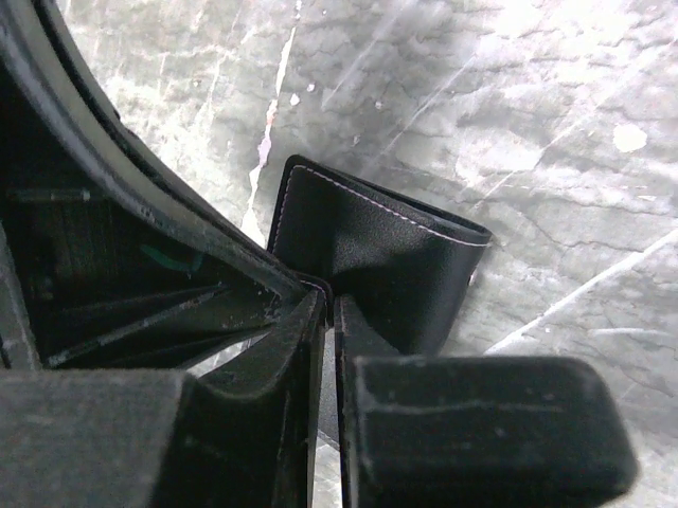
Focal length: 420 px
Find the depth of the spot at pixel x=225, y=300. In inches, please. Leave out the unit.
5.0
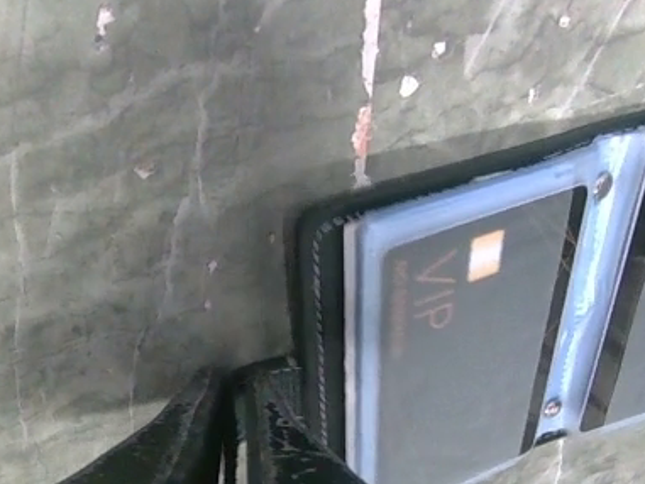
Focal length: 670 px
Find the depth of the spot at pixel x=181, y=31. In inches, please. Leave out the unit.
4.4
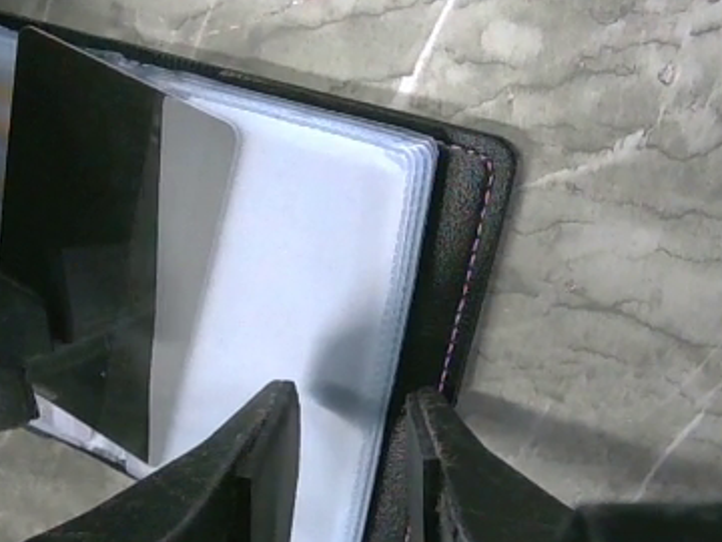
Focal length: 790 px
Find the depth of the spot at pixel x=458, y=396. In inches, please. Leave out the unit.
6.1
